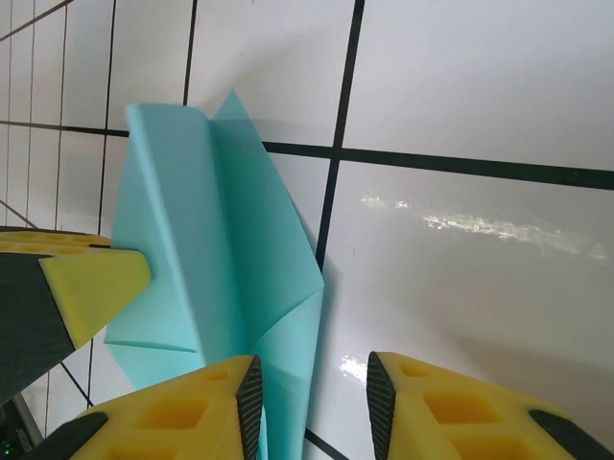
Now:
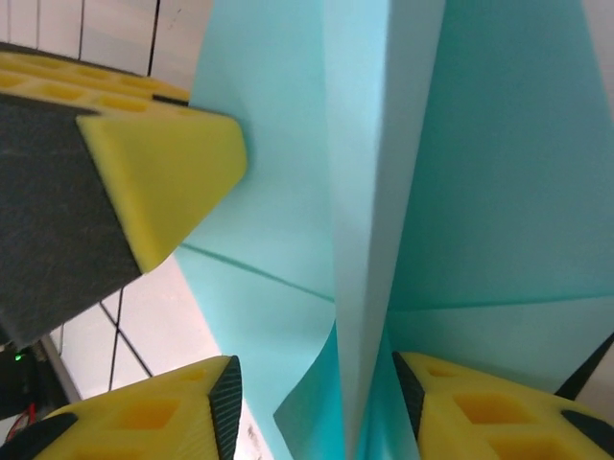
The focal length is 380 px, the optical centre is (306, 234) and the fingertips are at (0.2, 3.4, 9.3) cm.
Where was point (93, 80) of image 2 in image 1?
[54, 240]
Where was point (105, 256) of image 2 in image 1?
[51, 339]
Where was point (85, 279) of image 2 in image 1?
[38, 356]
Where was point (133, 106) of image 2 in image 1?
[75, 251]
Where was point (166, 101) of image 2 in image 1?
[97, 246]
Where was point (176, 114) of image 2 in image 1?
[101, 252]
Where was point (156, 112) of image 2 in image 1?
[89, 252]
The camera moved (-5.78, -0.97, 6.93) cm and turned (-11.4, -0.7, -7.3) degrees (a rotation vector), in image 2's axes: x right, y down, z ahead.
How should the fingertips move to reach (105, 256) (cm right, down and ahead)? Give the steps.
Same point in image 1: (51, 339)
Lens distortion: too large to triangulate
Depth ≈ 7.9 cm
Right of the camera = (x - centre x) · depth / focal length = (105 - 306) · 7.9 / 380 = -4.2 cm
Down from the camera = (y - centre y) · depth / focal length = (256 - 234) · 7.9 / 380 = 0.5 cm
From the fingertips = (right, down, depth) - fingertips = (-4.2, 0.5, 7.9) - (0.2, 3.4, 9.3) = (-4.4, -2.9, -1.4) cm
Between the fingers? no
